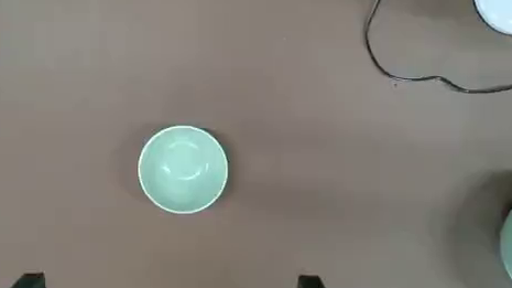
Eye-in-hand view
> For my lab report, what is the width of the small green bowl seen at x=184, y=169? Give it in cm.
12.7 cm
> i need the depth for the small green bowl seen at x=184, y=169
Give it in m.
0.623 m
